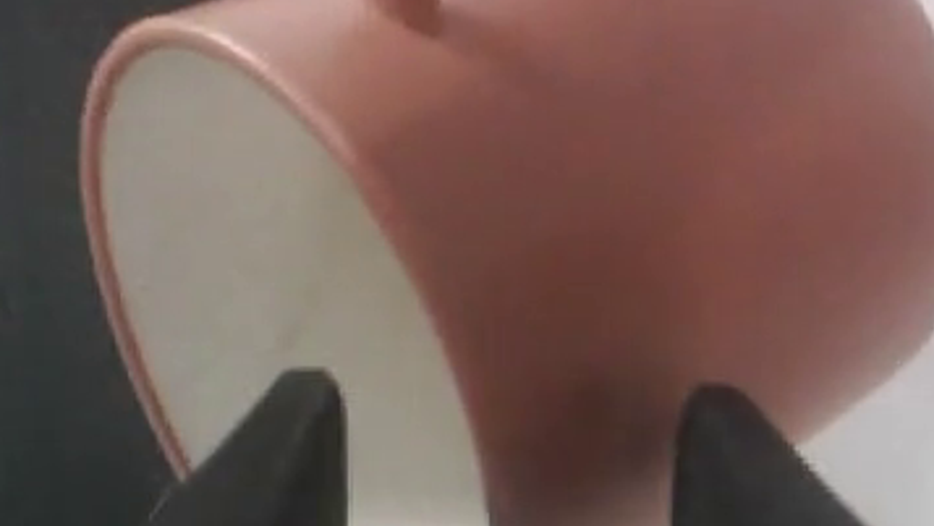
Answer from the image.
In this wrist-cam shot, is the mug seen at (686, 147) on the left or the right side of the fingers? Right.
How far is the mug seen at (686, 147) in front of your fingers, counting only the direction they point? 23 mm.
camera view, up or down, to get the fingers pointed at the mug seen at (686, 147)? Up.
